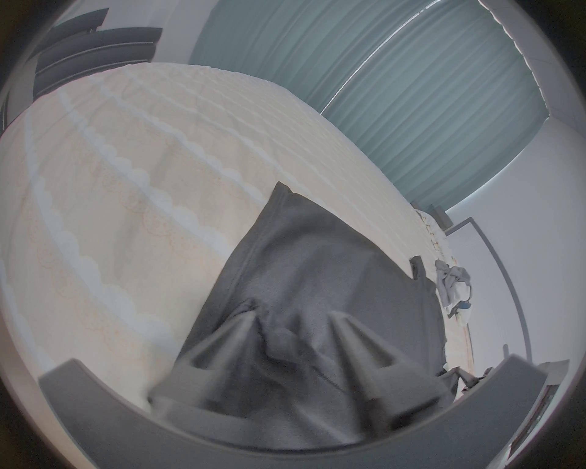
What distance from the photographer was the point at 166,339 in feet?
0.23

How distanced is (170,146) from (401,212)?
872 mm

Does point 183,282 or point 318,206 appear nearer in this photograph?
point 183,282

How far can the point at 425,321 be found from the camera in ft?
0.86

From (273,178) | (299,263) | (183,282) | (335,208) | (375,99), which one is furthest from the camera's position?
(375,99)

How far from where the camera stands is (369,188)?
0.50 metres

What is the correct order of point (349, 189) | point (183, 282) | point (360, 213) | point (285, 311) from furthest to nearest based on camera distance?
point (349, 189) > point (360, 213) > point (285, 311) > point (183, 282)

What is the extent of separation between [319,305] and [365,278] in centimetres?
9.4

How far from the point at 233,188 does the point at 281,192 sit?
57mm

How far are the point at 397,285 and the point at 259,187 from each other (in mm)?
278

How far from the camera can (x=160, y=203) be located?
0.10m

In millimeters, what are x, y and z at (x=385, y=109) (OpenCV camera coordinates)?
(806, -1077, 1020)

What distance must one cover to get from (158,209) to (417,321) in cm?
42.2

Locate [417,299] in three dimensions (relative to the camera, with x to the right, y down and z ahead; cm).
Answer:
(28.2, 14.6, 28.4)

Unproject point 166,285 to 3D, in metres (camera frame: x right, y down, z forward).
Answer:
(-0.082, 0.033, 0.084)

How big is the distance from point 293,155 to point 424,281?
1.583 feet

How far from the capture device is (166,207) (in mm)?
107

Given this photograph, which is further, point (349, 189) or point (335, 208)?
point (349, 189)

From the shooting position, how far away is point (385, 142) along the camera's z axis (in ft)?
3.96

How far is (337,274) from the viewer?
168 mm

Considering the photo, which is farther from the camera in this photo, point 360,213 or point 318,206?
point 360,213

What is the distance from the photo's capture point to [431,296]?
35.7cm

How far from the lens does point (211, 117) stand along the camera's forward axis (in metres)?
0.20
